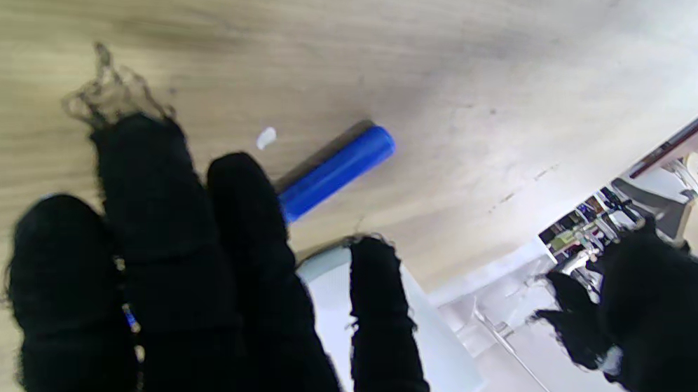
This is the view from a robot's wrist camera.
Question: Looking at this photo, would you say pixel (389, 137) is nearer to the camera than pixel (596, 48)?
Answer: yep

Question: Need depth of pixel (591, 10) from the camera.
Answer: 6.9 inches from the camera.

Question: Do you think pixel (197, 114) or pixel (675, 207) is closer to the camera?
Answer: Pixel (197, 114) is nearer.

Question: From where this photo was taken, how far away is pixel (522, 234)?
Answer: 29.9 inches from the camera.

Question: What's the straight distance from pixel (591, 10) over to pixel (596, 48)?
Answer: 1.8 inches

